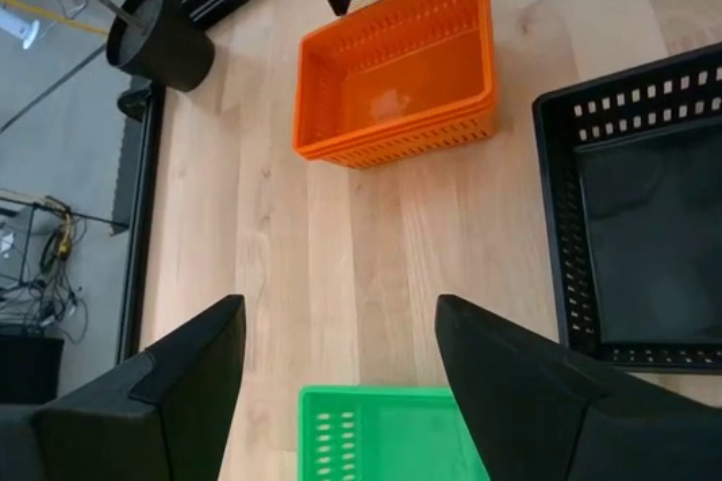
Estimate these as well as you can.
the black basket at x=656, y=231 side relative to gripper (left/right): Right.
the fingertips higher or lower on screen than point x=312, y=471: Higher.
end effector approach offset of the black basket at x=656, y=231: 0.144 m.
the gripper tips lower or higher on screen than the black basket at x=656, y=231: Lower.
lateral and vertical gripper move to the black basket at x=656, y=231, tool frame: 0.197 m right, then 0.026 m down.
